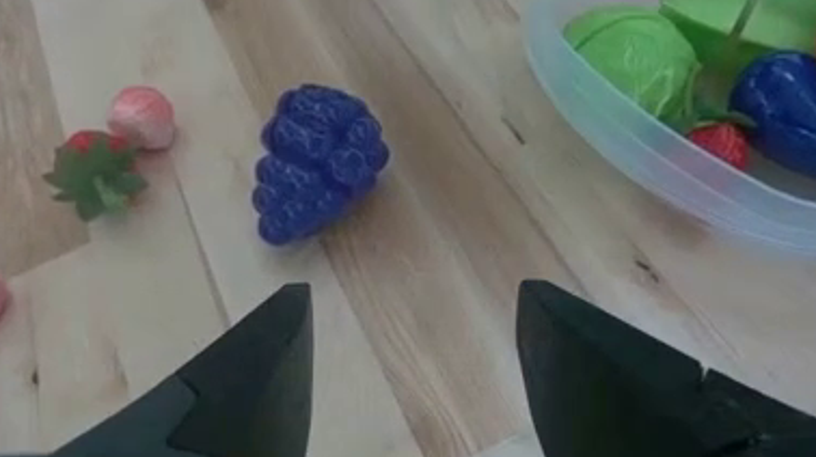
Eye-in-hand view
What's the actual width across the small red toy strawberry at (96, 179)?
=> approximately 0.035 m
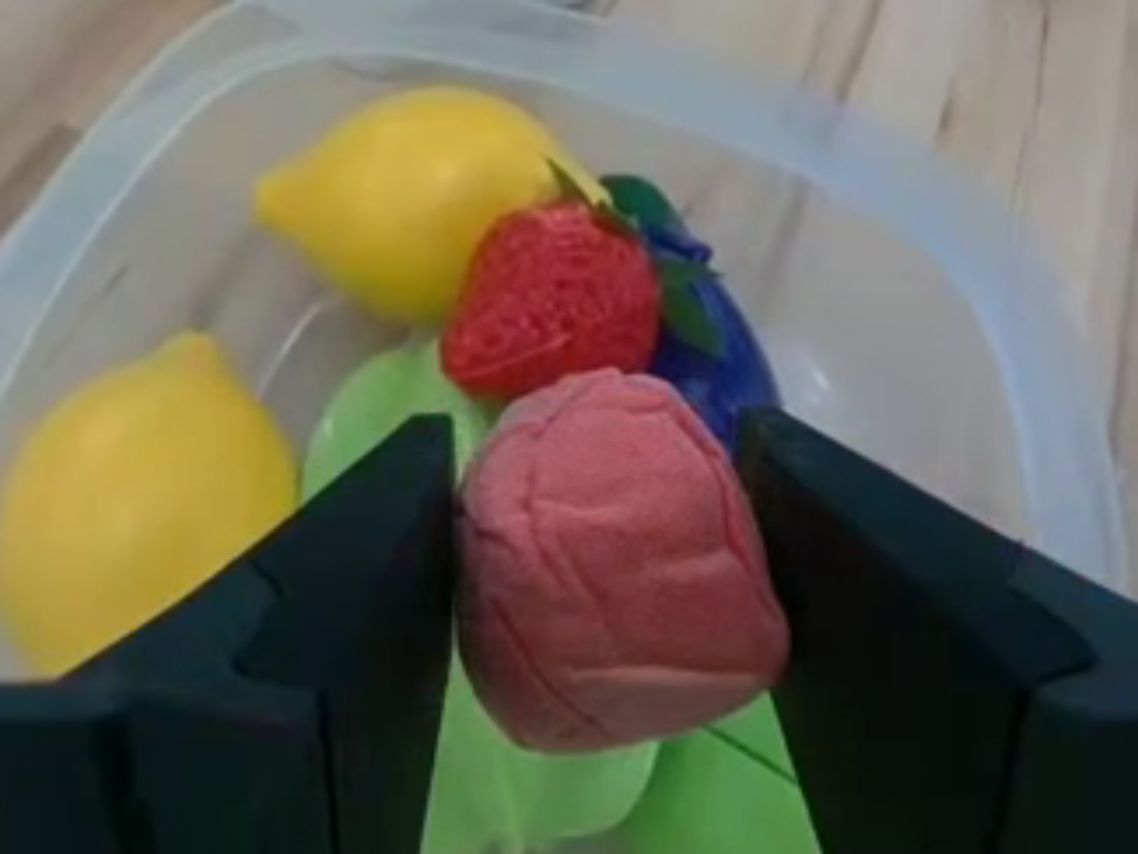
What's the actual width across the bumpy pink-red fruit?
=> approximately 0.024 m
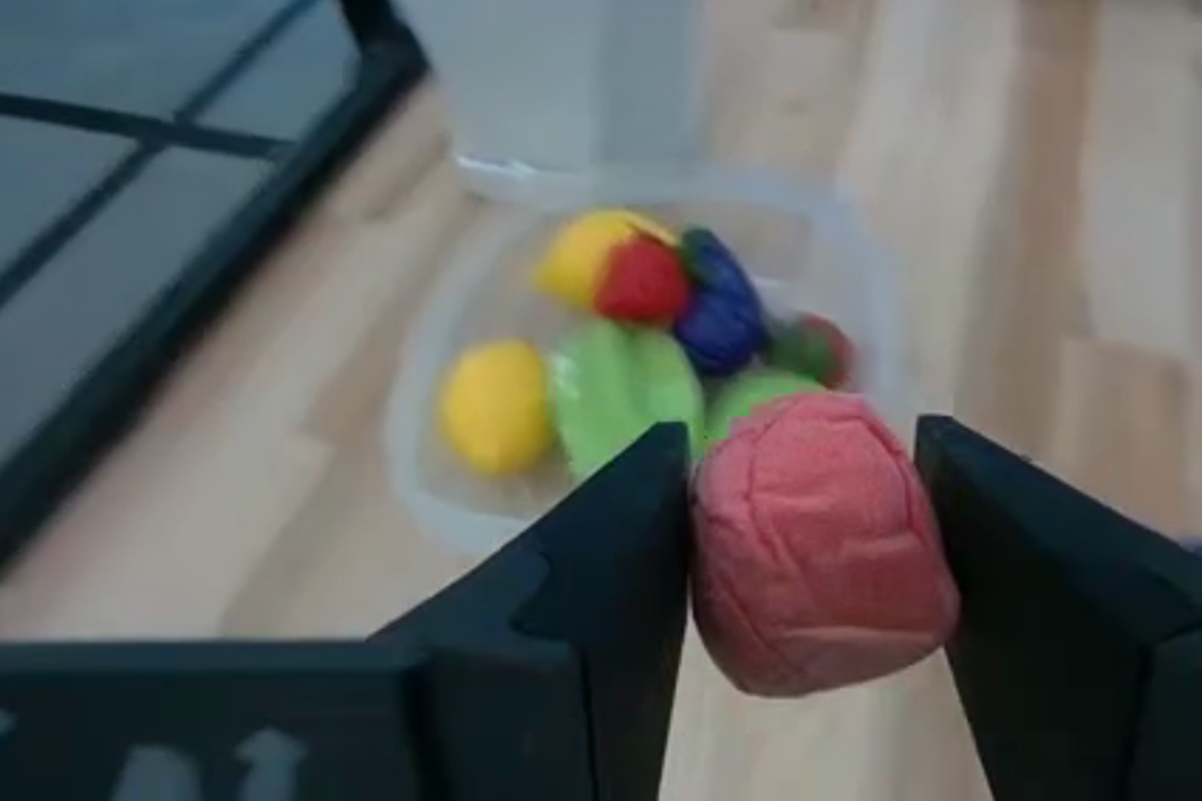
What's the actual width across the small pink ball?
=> approximately 0.024 m
